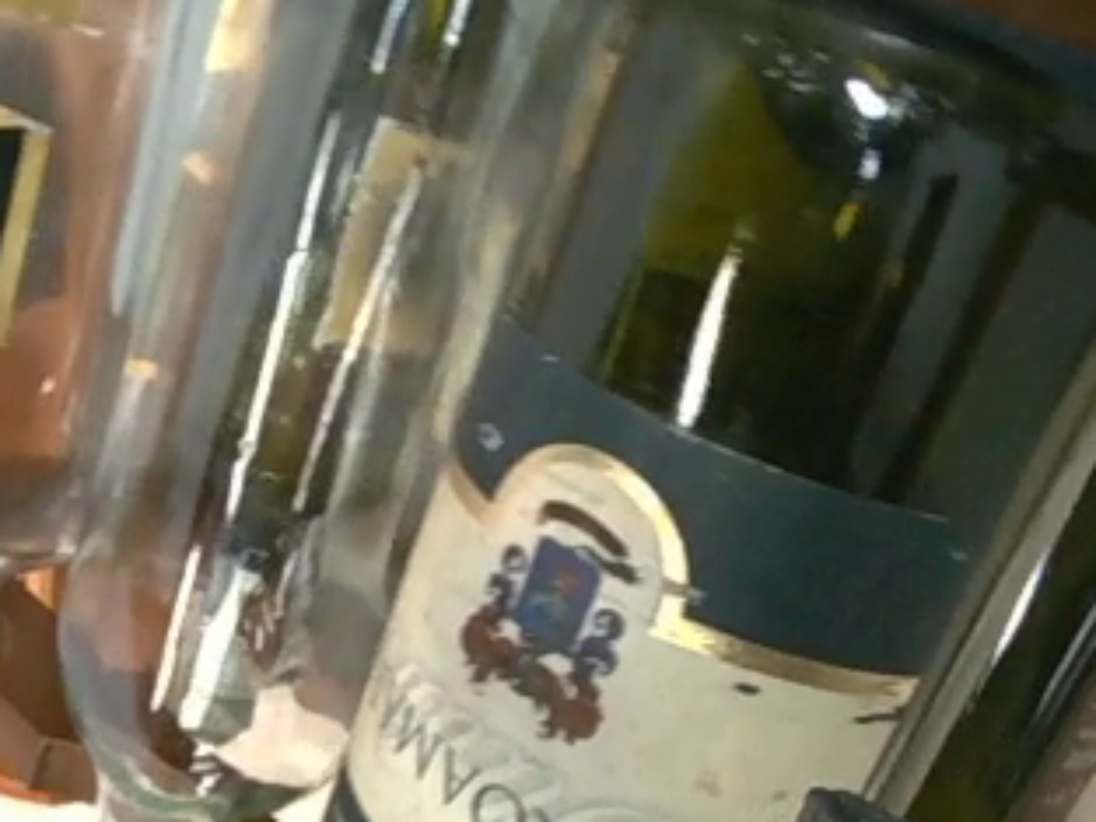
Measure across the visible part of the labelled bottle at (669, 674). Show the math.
True span ≈ 6.2 cm
Endpoints: (407, 570), (876, 756)
Span in the image = √((876 - 407)² + (756 - 570)²) = 505 px
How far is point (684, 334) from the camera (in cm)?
16.6
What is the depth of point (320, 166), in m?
0.267
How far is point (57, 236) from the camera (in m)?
0.309
